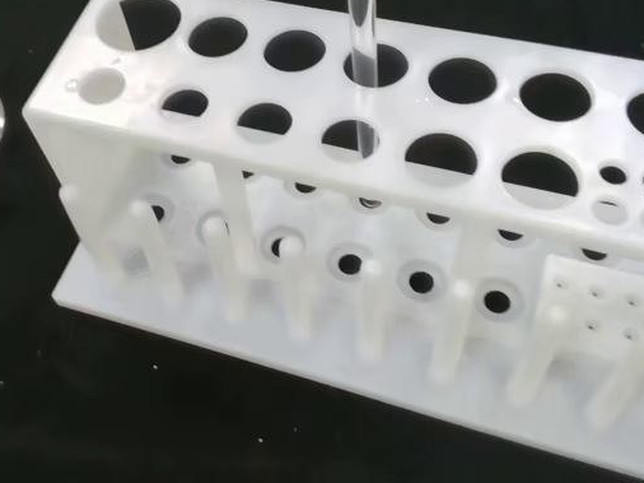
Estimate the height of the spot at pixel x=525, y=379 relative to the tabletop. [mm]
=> 22
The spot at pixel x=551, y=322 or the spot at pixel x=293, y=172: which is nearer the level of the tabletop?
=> spot at pixel x=551, y=322
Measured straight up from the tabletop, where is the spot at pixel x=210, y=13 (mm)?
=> 87
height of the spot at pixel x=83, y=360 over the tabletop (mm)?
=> 0
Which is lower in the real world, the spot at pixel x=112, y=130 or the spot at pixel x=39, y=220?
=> spot at pixel x=39, y=220
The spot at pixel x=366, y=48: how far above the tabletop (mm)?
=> 108
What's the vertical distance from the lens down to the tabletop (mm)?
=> 283
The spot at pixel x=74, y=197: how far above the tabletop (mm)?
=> 70
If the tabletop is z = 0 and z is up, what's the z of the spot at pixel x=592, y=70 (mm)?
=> 89
